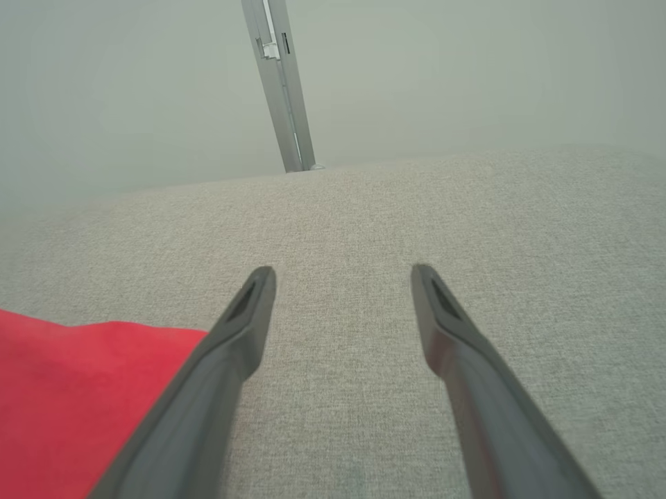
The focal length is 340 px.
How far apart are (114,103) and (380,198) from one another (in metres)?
0.630

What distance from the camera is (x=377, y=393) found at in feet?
0.623

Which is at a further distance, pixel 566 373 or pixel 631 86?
pixel 631 86

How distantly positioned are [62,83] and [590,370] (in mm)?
910

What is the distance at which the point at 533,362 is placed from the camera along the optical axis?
0.631 ft

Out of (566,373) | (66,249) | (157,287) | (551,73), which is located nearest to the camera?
(566,373)

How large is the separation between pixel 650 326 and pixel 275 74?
0.641 meters

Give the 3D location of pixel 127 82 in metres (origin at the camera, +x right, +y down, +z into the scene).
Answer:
(-0.397, -0.323, 0.643)

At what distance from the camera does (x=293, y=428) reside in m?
0.182

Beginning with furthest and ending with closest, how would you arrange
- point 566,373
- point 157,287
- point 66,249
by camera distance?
point 66,249
point 157,287
point 566,373

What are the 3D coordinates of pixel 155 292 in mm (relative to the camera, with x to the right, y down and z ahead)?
(-145, 36, 276)

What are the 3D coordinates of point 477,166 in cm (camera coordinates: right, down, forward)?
(16.4, -9.4, 38.6)

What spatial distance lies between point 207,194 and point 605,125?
74.4 centimetres

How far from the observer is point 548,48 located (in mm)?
576

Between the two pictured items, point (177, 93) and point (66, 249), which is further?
point (177, 93)

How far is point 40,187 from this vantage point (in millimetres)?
786

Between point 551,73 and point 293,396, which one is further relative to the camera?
point 551,73

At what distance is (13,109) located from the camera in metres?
0.678

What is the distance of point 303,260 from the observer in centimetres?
28.1

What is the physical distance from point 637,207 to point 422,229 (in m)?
0.191

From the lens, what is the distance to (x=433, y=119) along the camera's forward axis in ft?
2.188

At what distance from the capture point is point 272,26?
0.583 meters

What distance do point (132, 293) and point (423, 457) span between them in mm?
248
